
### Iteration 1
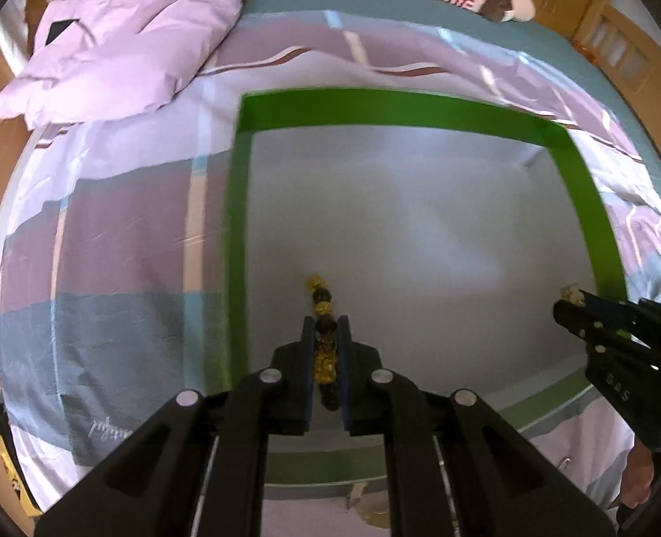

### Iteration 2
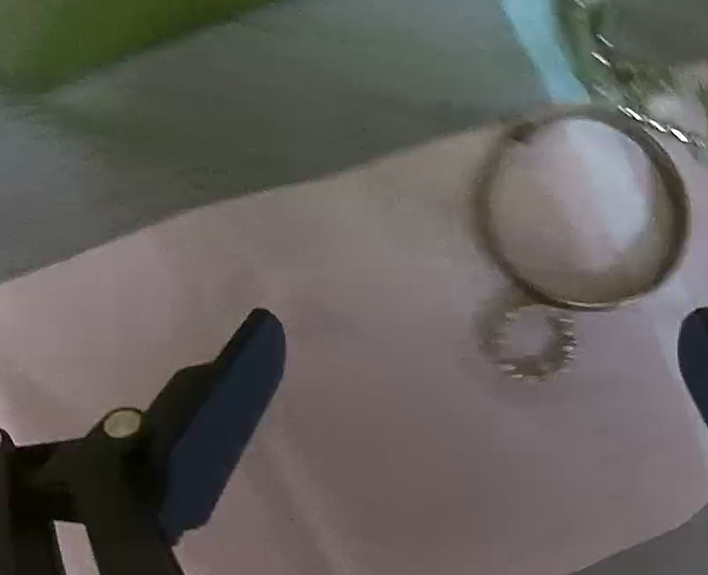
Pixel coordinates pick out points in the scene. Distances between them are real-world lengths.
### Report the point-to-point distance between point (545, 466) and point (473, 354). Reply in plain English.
About 3.7 centimeters apart.

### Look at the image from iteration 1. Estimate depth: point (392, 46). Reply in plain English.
Its depth is about 27.1 centimeters.

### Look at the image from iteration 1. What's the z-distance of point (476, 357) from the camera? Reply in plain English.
Looks like 16.6 centimeters.

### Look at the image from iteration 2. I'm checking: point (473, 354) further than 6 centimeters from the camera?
yes

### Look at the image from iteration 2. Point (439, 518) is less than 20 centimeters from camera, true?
yes

